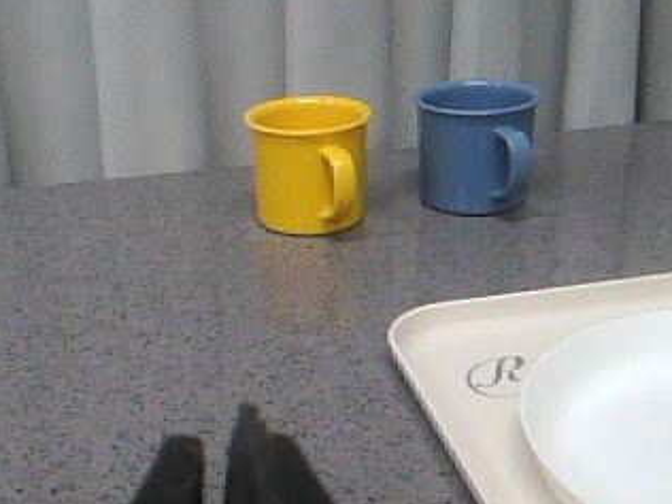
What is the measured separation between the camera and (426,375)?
472mm

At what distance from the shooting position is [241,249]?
2.029ft

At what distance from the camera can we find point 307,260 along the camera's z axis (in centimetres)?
60.0

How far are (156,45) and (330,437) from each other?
38.0 centimetres

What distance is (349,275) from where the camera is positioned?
22.82 inches

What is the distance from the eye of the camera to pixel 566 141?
0.789 meters

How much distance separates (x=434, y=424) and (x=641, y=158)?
39.0 centimetres

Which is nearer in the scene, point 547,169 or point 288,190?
point 288,190

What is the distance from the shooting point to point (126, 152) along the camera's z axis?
2.424 ft

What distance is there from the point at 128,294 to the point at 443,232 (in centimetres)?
19.5

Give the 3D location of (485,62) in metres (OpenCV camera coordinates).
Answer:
(0.107, -0.137, 0.773)

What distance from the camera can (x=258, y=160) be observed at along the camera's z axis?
63.4 centimetres

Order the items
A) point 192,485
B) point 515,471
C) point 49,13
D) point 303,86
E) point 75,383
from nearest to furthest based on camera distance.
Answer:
point 192,485, point 515,471, point 75,383, point 49,13, point 303,86

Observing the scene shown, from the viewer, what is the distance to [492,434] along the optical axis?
427 mm

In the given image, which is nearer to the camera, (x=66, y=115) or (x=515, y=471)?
(x=515, y=471)

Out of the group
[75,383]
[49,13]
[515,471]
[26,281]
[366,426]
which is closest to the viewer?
[515,471]

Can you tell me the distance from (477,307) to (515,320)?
1.9cm

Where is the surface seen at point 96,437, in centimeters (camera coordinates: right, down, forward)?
(-10.1, 7.8, 43.2)

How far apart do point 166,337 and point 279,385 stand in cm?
7.7

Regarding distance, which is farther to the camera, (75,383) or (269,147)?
(269,147)

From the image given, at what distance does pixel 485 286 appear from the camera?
1.852ft

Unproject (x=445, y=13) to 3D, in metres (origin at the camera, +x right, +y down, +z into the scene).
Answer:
(0.078, -0.173, 0.773)

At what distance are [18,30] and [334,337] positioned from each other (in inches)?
13.70
